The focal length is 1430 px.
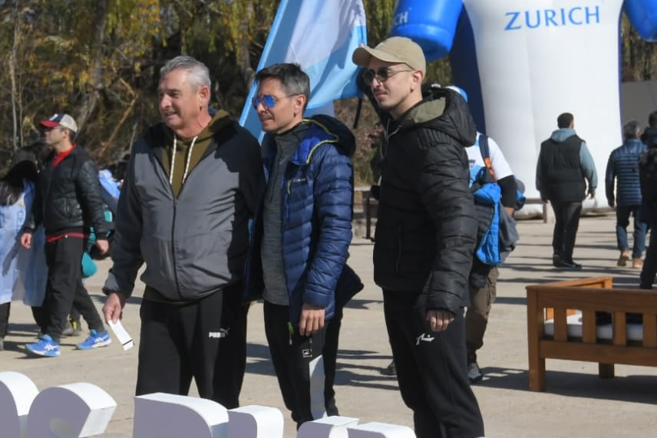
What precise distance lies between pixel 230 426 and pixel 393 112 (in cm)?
129

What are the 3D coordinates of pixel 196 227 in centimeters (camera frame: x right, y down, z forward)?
(-48, 3, 523)

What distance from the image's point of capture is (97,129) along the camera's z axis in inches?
1000

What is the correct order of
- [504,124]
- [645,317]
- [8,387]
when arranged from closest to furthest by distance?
[8,387]
[645,317]
[504,124]

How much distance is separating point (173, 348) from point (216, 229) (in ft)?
1.65

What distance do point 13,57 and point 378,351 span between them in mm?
14946

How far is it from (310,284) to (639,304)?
3102mm

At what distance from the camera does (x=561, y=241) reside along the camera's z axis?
14728 millimetres

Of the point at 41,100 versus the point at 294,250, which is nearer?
the point at 294,250

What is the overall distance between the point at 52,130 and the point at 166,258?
4529 mm

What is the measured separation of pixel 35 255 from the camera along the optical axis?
9990 mm

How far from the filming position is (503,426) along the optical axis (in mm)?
7047

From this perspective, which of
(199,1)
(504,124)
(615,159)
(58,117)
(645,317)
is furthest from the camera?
(199,1)

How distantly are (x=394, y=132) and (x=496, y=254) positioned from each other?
2979 millimetres

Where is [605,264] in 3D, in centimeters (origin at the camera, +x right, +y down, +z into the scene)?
(294, 48, 1528)

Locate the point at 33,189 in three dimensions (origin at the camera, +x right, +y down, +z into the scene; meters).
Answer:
(-2.08, -0.21, 10.00)

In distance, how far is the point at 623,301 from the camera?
7.63m

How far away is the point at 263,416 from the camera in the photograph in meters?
4.16

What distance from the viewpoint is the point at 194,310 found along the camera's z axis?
5289 millimetres

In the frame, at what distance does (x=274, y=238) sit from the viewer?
520 centimetres

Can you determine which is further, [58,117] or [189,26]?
[189,26]

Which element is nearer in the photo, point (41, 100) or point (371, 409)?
point (371, 409)

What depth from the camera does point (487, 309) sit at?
7921 mm
